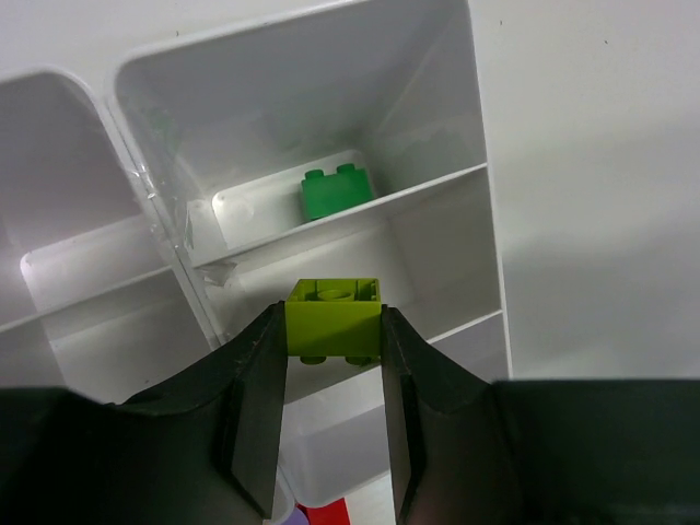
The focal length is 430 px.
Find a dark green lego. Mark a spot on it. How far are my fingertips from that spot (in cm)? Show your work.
Where the fingertips would meet: at (334, 316), depth: about 14.9 cm
Dark green lego: at (334, 191), depth: about 20.4 cm
Forward = object depth - fingertip depth = 20.4 - 14.9 = 5.5 cm
Right of the fingertips: about -0.3 cm
Down from the fingertips: about -5.2 cm
Total distance = sqrt(forward^2 + right^2 + down^2) = sqrt(5.5^2 + (-0.3)^2 + (-5.2)^2) = 7.6 cm
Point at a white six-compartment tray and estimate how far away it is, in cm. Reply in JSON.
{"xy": [438, 234], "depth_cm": 18.5}
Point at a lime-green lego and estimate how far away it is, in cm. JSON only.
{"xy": [334, 312], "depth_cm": 13.8}
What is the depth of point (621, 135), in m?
0.27
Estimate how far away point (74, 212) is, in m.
0.18
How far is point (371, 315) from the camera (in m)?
0.14
